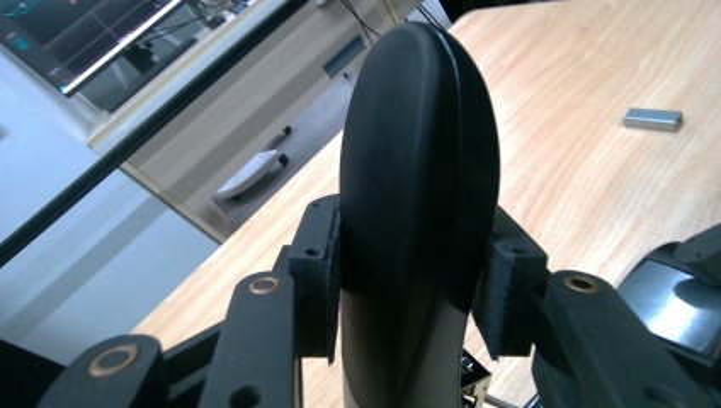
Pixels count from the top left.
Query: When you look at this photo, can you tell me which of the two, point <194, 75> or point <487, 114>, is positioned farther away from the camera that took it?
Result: point <194, 75>
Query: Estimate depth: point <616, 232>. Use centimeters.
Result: 25.6 cm
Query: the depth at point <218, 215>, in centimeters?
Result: 187.8 cm
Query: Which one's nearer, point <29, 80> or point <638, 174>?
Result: point <638, 174>
